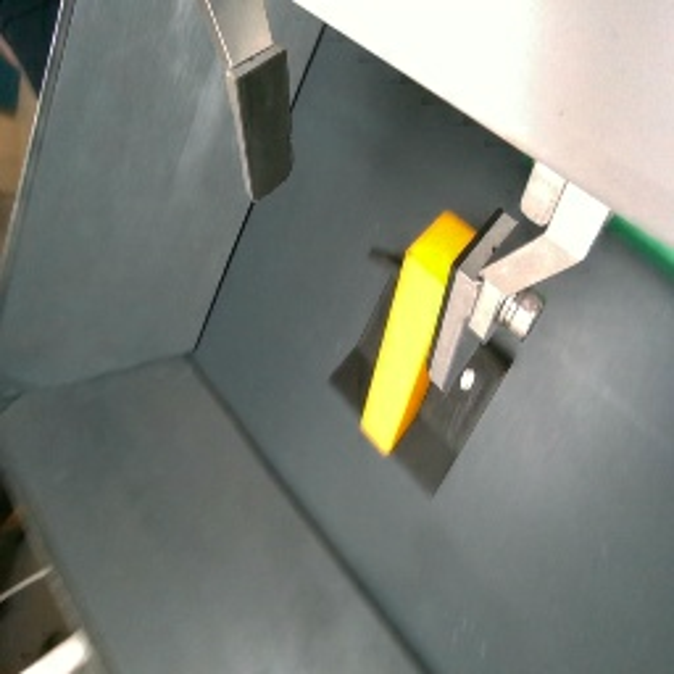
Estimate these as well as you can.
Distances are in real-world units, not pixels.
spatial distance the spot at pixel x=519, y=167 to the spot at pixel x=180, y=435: 15.9 inches.
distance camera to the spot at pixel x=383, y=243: 15.4 inches.
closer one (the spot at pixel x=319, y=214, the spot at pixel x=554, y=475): The spot at pixel x=554, y=475.
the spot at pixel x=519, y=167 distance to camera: 13.2 inches.
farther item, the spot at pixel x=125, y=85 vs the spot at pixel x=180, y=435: The spot at pixel x=180, y=435.
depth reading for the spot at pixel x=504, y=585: 13.9 inches.
